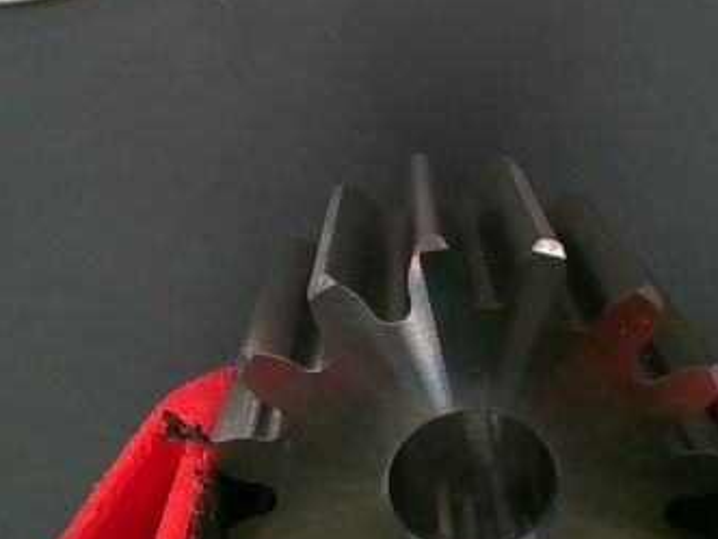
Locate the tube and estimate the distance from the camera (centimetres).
I don't see a tube.
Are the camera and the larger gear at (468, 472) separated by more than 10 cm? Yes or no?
No.
